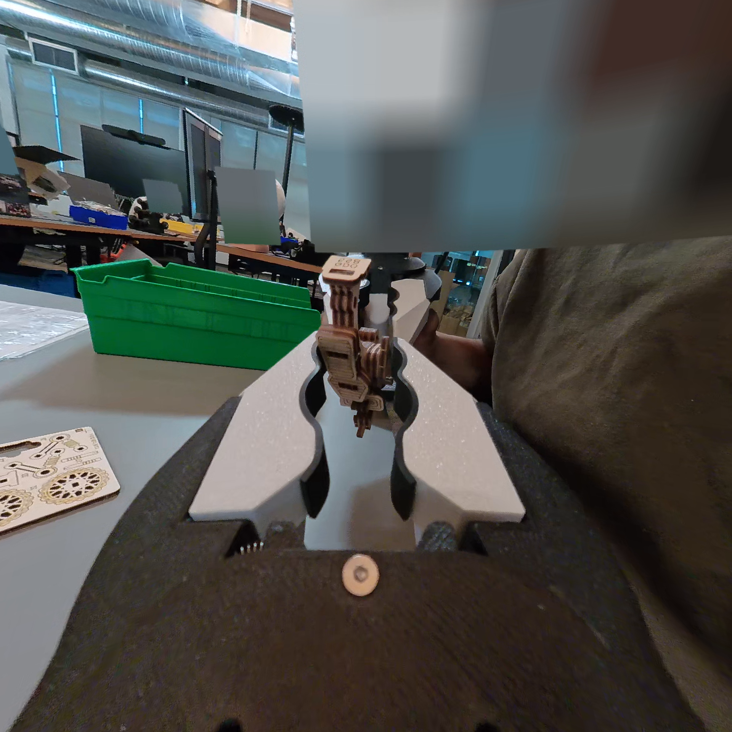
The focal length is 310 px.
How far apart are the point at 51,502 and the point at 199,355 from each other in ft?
0.813

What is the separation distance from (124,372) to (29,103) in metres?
8.050

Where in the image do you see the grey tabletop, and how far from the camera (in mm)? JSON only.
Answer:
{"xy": [118, 396], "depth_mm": 312}

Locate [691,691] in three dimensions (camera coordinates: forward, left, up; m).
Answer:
(0.120, -0.128, -0.128)

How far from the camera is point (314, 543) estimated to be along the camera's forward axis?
20.6 centimetres

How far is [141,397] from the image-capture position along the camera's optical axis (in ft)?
1.045

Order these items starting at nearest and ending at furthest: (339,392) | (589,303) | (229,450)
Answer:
(229,450) → (339,392) → (589,303)

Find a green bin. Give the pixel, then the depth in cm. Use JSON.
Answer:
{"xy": [198, 317], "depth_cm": 39.1}

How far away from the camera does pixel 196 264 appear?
3179 millimetres

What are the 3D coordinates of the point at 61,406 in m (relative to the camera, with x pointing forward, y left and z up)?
(0.278, 0.276, -0.037)

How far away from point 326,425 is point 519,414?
197mm

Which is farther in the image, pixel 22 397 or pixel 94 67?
pixel 94 67

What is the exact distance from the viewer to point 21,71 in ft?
15.725

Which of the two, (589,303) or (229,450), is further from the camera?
(589,303)

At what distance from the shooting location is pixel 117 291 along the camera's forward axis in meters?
0.357

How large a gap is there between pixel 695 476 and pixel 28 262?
4.915 meters

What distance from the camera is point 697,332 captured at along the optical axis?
0.145 metres

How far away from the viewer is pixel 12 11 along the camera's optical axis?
3658mm

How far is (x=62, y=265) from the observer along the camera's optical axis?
9.502ft
